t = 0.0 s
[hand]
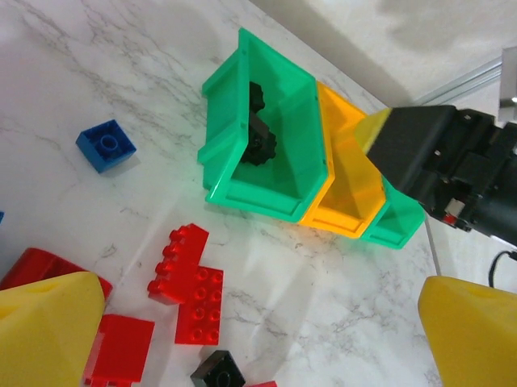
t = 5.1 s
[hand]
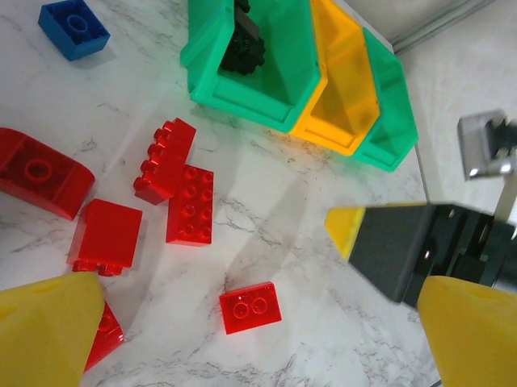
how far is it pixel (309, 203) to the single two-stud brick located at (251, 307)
about 16.2 centimeters
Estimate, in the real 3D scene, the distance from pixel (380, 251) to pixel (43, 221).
about 20.8 centimeters
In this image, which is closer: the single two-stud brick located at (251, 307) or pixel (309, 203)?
the single two-stud brick located at (251, 307)
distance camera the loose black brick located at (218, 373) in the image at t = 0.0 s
about 25.3 centimeters
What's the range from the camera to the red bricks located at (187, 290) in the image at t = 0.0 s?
about 24.8 centimeters
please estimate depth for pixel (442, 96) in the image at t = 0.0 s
about 75.7 centimeters
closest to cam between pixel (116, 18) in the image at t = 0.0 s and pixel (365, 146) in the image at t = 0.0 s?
pixel (365, 146) in the image at t = 0.0 s
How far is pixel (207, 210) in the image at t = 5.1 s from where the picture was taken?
about 25.7 centimeters
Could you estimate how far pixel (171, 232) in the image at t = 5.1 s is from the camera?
about 24.6 centimeters
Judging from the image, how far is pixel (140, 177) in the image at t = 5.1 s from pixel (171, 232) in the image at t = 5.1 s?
about 4.8 centimeters
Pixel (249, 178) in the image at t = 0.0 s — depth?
about 37.3 centimeters
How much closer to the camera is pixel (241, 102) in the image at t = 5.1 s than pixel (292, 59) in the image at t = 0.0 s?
23.7 centimeters
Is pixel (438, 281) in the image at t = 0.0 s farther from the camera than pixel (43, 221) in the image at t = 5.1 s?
no
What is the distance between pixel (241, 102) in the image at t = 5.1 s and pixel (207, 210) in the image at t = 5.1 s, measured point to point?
about 11.1 centimeters
